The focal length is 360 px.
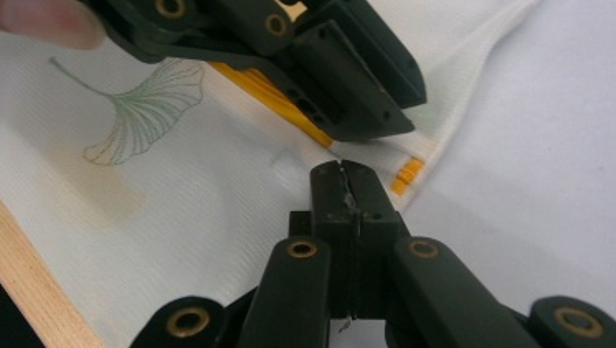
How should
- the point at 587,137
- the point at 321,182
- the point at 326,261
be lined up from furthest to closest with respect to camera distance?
the point at 587,137
the point at 321,182
the point at 326,261

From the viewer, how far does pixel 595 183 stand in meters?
0.103

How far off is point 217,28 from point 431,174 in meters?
0.074

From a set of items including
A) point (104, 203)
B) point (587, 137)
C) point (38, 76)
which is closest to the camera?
point (587, 137)

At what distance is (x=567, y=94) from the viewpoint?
0.371 ft

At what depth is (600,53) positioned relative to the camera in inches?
4.57

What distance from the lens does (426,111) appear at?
0.383ft

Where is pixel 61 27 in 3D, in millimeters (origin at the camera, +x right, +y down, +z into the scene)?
(-52, -31, 76)

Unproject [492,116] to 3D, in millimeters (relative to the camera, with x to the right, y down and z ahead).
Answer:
(60, -19, 115)

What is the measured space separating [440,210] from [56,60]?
0.554ft

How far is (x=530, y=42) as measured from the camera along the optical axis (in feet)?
0.398

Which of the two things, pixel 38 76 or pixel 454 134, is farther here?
pixel 38 76

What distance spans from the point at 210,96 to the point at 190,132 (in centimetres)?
1.6

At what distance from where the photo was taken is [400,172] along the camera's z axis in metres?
0.111

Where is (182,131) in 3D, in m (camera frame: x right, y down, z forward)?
(-0.046, -0.016, 0.130)

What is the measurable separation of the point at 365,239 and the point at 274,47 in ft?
0.151

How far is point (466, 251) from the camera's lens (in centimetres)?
10.2

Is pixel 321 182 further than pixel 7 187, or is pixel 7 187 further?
pixel 7 187

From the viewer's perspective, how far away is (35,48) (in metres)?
0.161

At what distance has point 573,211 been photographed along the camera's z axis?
10.1cm

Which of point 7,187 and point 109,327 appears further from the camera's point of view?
point 7,187

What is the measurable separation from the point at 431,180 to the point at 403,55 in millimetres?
39

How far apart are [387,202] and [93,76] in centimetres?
13.7
